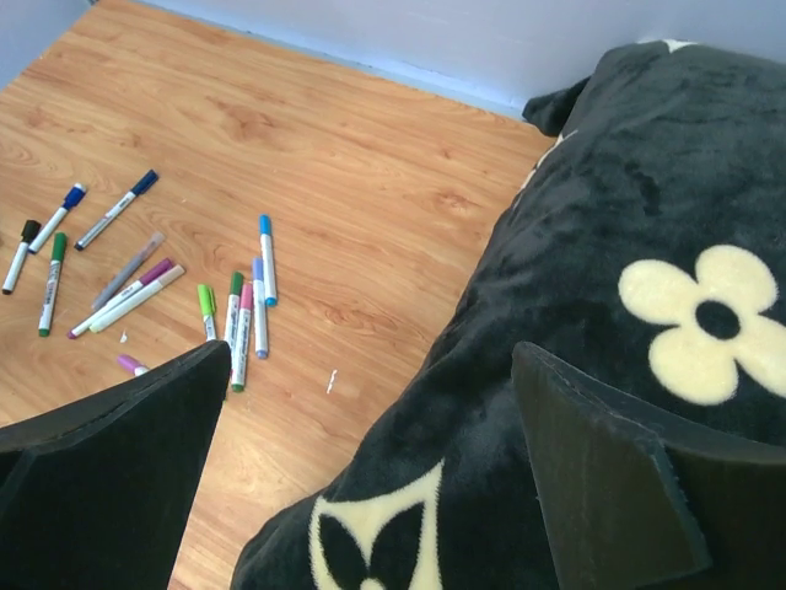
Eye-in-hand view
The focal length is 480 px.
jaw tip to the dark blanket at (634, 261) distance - 9.3 in
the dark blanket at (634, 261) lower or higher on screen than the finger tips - higher
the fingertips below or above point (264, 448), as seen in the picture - above
